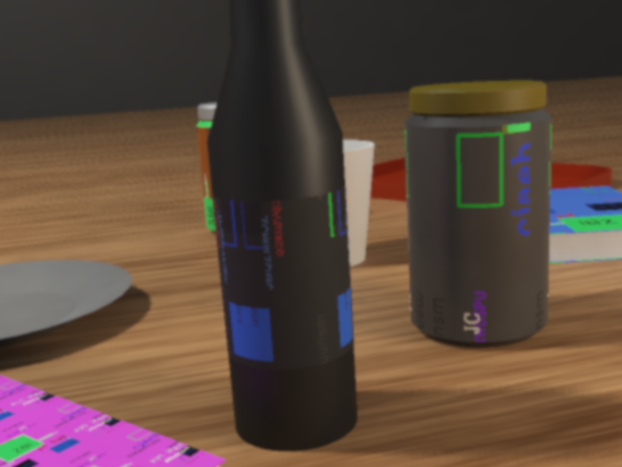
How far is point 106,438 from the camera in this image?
323 mm

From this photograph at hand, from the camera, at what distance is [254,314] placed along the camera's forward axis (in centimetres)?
31.9

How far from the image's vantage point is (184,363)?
437 mm

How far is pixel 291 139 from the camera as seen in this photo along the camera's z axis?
0.983 ft

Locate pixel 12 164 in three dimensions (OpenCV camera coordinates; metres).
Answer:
(-0.578, -0.134, 1.455)

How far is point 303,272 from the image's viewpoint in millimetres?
312

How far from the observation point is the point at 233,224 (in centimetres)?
31.3

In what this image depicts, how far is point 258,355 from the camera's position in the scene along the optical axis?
32.3cm

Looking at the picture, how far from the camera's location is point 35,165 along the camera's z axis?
141.3cm

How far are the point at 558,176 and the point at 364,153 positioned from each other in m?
0.451

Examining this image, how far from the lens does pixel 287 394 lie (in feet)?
1.063

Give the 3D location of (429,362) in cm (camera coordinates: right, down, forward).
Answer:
(6.8, 7.3, 41.4)

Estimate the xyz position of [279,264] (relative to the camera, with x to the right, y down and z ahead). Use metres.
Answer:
(-0.013, 0.013, 0.310)
